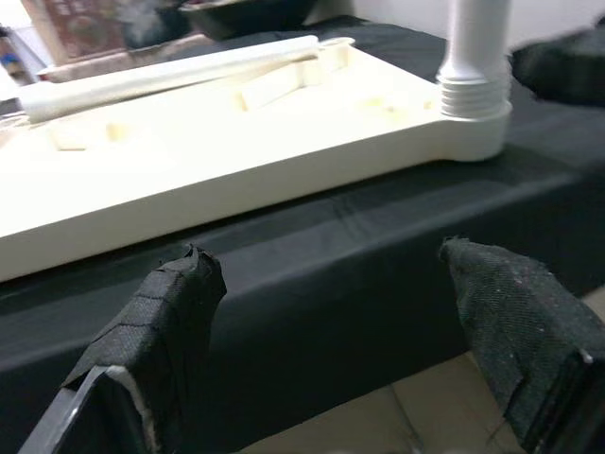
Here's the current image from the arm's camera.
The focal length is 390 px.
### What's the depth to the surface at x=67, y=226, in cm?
23.0 centimetres

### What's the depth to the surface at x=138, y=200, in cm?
23.3 centimetres

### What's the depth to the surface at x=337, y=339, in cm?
22.2 centimetres

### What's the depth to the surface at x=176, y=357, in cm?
7.3 centimetres

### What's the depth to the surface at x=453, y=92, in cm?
23.8 centimetres

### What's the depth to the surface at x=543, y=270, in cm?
7.7 centimetres

